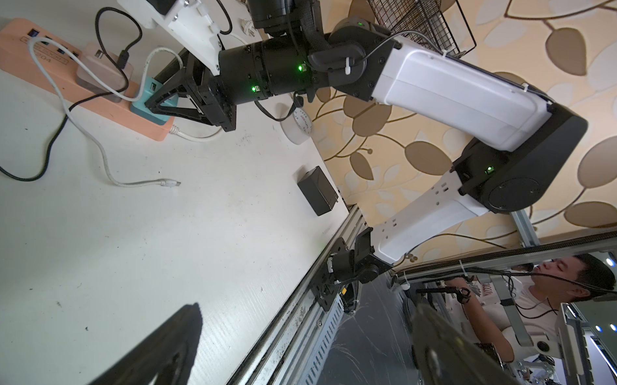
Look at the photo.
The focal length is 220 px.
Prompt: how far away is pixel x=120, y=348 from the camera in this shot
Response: Around 21.8 centimeters

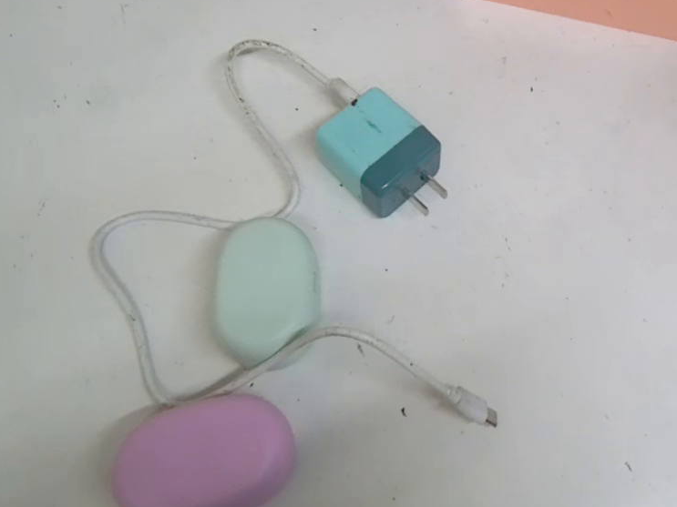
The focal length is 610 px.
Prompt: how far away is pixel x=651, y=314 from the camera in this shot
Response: Around 26.8 centimeters

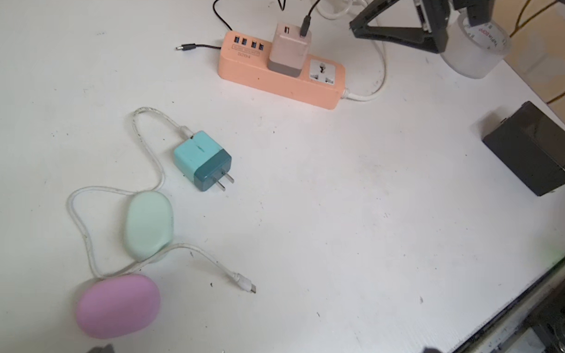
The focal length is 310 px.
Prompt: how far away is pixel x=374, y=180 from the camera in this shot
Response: Around 37.4 centimeters

